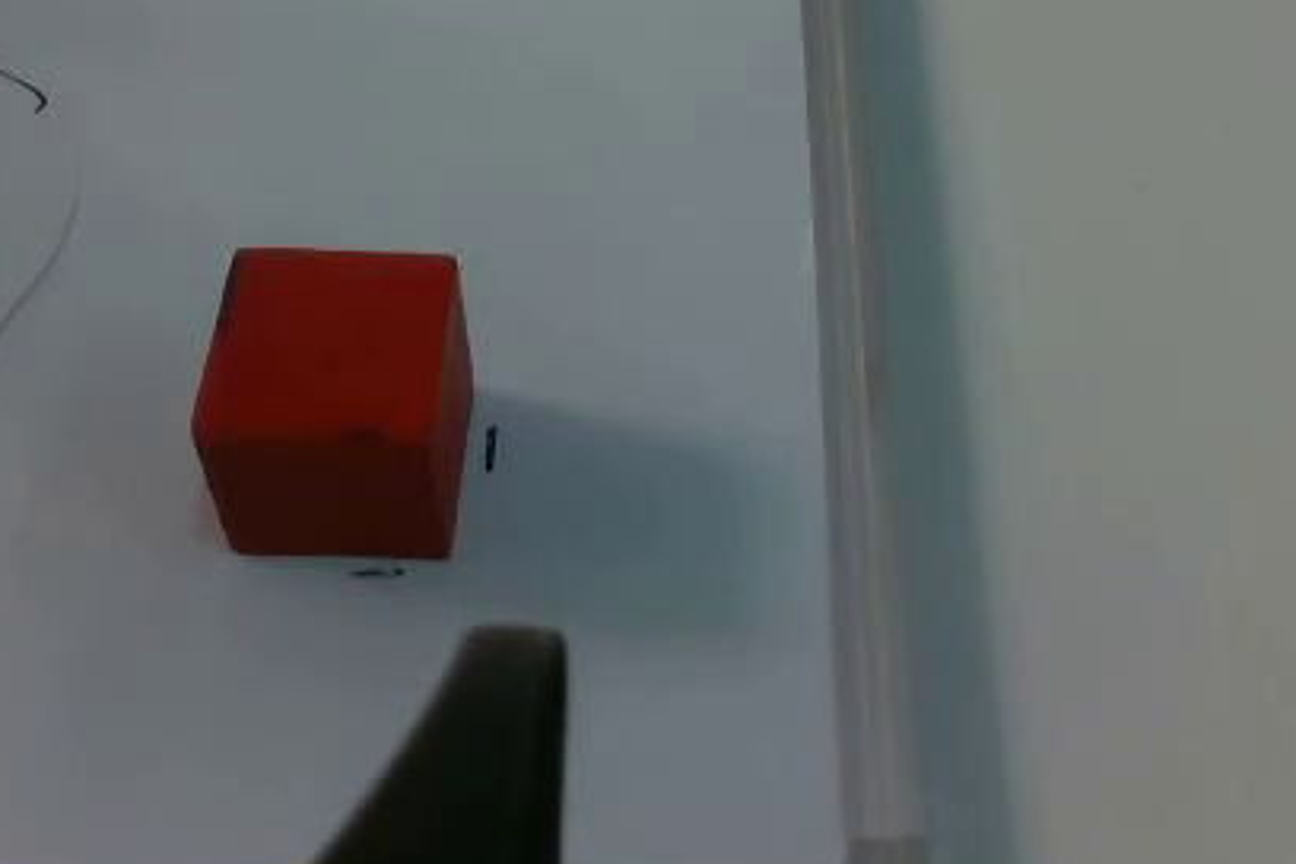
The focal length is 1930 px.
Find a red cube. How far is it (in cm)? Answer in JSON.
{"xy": [338, 385], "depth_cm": 39.3}
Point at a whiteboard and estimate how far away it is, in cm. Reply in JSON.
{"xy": [478, 17], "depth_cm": 54.2}
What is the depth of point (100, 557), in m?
0.43
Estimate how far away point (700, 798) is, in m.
0.39
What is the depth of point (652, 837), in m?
0.39
